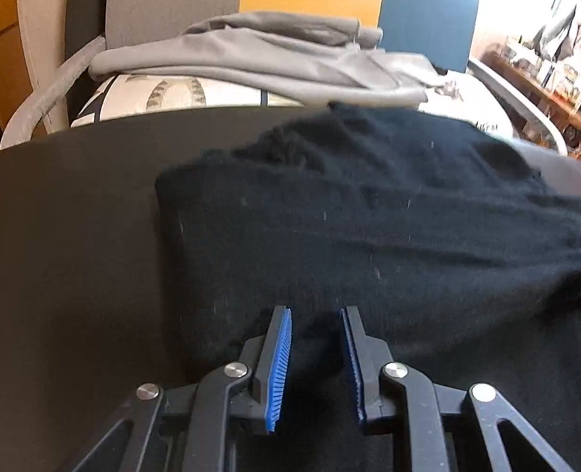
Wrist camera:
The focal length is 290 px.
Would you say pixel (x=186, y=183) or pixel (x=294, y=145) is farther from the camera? pixel (x=294, y=145)
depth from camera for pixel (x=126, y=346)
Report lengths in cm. 13.4 centimetres
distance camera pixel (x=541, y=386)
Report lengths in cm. 11.5 centimetres
